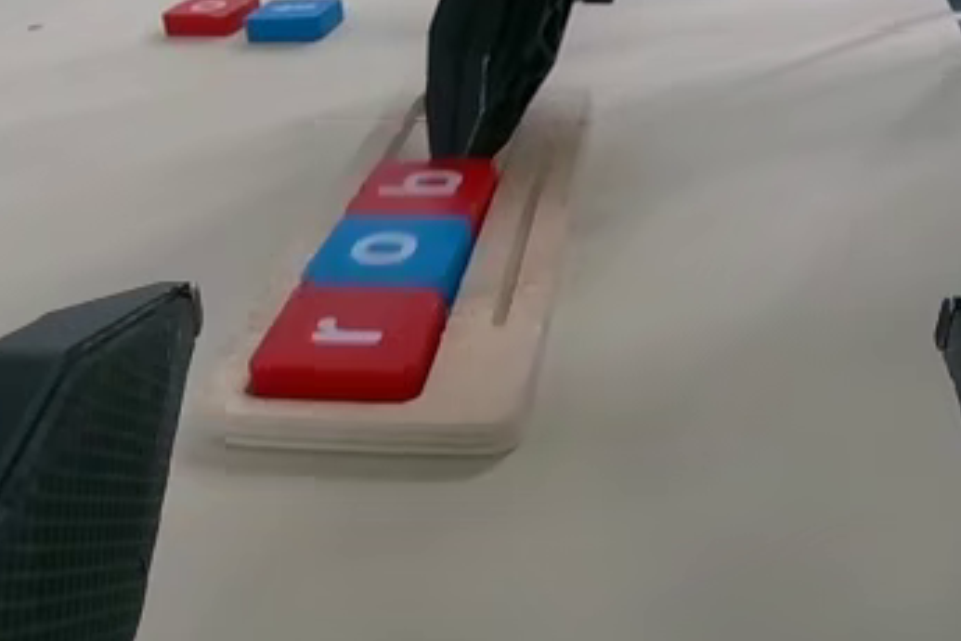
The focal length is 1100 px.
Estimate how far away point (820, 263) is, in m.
0.23
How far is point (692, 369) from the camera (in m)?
0.20
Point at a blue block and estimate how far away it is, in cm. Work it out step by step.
Pixel: (371, 252)
Edge pixels: (324, 244), (465, 261)
Apparent size = sqrt((465 - 324)^2 + (261 - 244)^2) = 142 px
Real size ≈ 3.0 cm
Distance from the camera = focal length * real size / apparent size = 1100 * 3.0 / 142 = 23.2 cm
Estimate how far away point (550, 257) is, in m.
0.22
